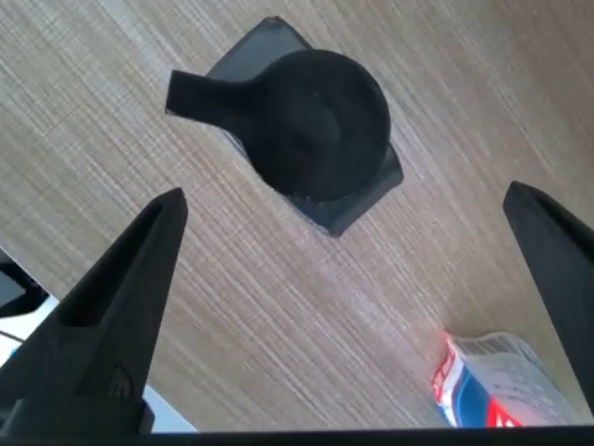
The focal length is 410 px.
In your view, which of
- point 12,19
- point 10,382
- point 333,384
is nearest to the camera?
point 10,382

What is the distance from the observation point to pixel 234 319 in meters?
0.231

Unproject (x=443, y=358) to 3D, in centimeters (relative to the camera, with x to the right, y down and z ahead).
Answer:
(9.1, 8.4, 24.8)

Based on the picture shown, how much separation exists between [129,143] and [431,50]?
6.42 inches

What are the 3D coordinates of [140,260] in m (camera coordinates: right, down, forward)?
(-0.034, 0.008, 0.090)

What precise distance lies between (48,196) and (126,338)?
0.164 meters

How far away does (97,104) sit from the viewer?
0.203 meters

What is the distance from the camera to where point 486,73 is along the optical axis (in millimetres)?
213

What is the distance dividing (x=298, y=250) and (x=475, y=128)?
0.119 metres

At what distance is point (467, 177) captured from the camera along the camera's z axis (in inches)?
8.81

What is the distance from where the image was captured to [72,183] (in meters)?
0.211

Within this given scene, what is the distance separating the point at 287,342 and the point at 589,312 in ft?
0.581

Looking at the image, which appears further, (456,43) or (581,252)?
(456,43)

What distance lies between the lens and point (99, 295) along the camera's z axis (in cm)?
8.2

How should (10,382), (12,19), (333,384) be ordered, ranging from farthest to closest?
(333,384) > (12,19) > (10,382)

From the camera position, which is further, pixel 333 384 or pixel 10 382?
pixel 333 384

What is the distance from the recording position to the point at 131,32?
198 mm

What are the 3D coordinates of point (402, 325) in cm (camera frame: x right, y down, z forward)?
(6.4, 6.1, 24.1)

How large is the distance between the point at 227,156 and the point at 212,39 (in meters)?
0.058

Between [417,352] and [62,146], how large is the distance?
22.8cm

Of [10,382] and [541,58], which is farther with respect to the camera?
[541,58]

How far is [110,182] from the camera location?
211mm

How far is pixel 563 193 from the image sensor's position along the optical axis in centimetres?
23.0
